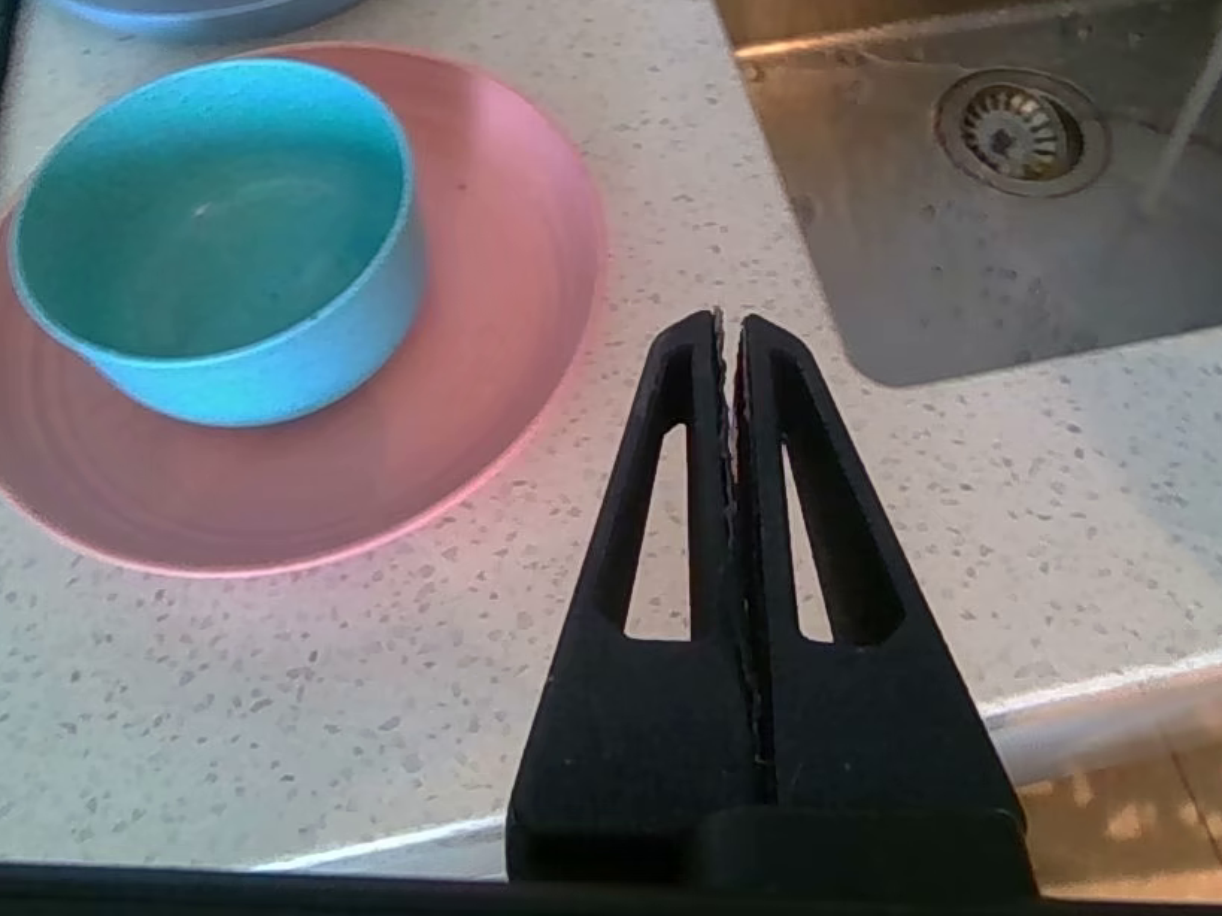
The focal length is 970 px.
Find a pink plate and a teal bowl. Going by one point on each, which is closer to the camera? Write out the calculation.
Pink plate: at (185, 500), depth ≈ 29.3 cm
Teal bowl: at (220, 269), depth ≈ 32.5 cm
Comparison: 29.3 < 32.5
Closer to the camera: pink plate
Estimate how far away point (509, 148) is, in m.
0.34
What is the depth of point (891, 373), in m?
0.58
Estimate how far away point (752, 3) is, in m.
0.67
